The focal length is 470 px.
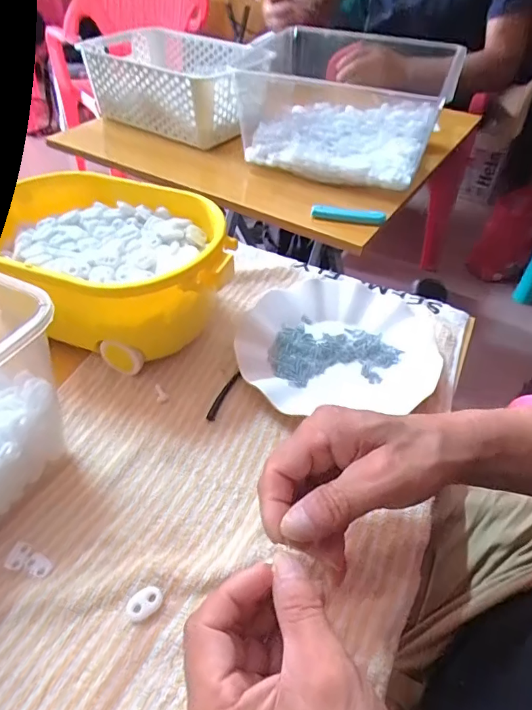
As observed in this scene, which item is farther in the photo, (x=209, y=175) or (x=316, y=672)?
(x=209, y=175)

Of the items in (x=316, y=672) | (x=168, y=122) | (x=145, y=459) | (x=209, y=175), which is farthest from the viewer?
(x=168, y=122)

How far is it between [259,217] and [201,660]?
0.571 meters

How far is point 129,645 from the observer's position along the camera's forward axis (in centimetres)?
27.4

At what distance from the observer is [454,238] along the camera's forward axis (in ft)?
4.883

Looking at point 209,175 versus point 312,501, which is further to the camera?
point 209,175

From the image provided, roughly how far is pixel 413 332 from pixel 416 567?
0.220 m

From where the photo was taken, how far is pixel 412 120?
80.0 centimetres

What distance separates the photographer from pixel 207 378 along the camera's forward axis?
0.429m

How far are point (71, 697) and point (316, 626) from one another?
0.157 m

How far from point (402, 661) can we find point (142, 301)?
331 millimetres

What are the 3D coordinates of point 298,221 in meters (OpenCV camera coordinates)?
(0.044, -0.181, 0.635)

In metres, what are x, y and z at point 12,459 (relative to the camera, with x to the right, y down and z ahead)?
(-0.162, 0.067, 0.295)

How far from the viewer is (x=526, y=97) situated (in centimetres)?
165.7

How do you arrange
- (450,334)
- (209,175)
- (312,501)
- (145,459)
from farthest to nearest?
(209,175) > (450,334) > (145,459) > (312,501)

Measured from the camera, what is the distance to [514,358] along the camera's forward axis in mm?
1267

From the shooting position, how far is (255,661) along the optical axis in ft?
0.757

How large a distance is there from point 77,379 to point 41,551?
0.154 m

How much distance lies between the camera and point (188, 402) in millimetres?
406

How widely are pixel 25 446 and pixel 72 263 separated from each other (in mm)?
180

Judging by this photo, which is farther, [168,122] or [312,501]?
[168,122]

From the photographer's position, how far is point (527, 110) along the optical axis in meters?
1.703

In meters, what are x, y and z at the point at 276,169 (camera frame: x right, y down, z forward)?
(0.015, -0.283, 0.719)
